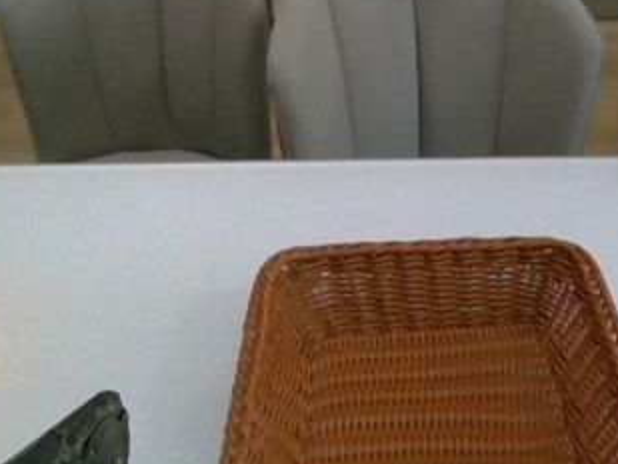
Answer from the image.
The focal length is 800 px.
1. What's the depth of pixel column 435, row 93 in this frame? [centimeters]
113.4
2. camera to pixel column 223, row 281 distance pls
[centimeters]
69.1
3. Distance from pixel column 223, row 281 to pixel column 549, row 221? [centimeters]
31.1
4. Depth of pixel column 73, row 369 from the viewer? [centimeters]
61.7
5. Please give distance of pixel column 73, row 369 from pixel column 435, row 93. [centimeters]
69.8
6. Distance of pixel column 413, row 403 from the lens? [centimeters]
53.8
7. camera to pixel column 549, row 221 distance pls
[centimeters]
74.4
